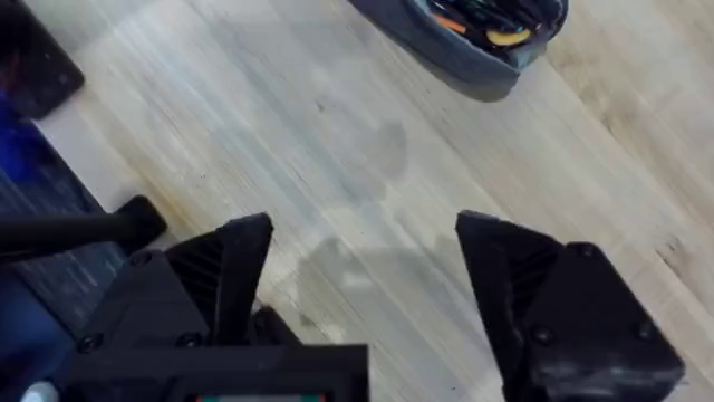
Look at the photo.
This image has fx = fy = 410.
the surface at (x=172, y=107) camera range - 423 millimetres
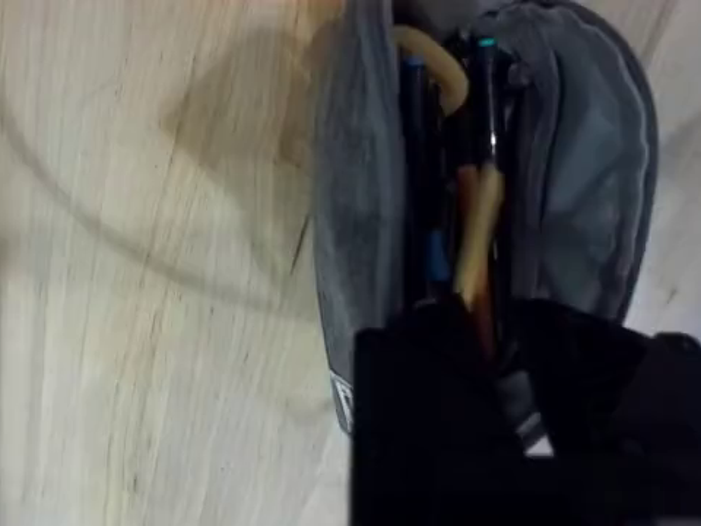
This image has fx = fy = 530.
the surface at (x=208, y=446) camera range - 303 millimetres
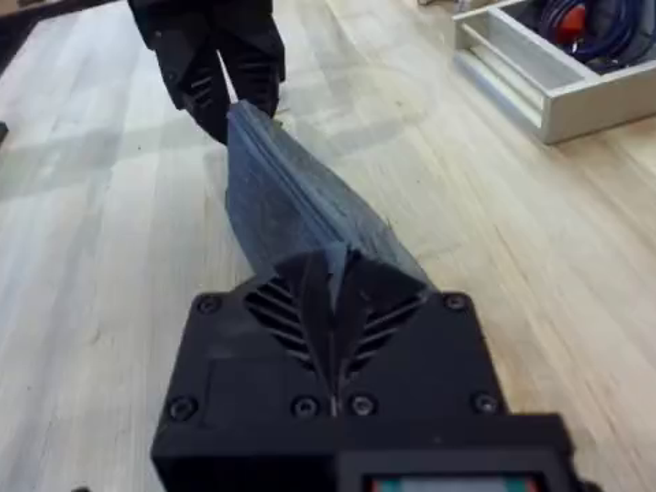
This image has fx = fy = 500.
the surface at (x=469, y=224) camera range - 339 millimetres
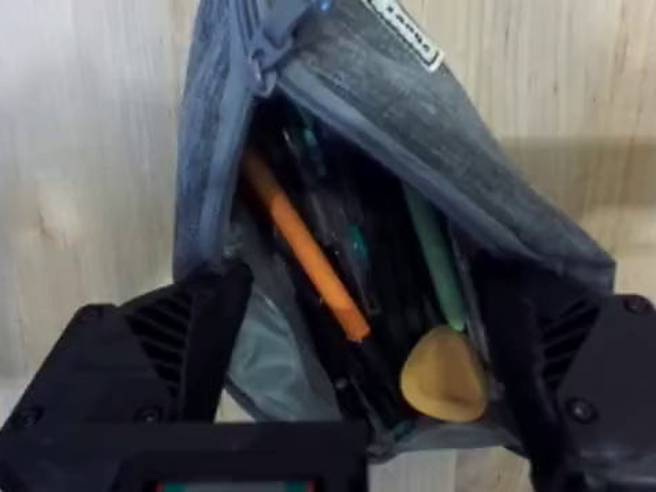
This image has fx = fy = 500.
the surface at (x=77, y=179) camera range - 251 millimetres
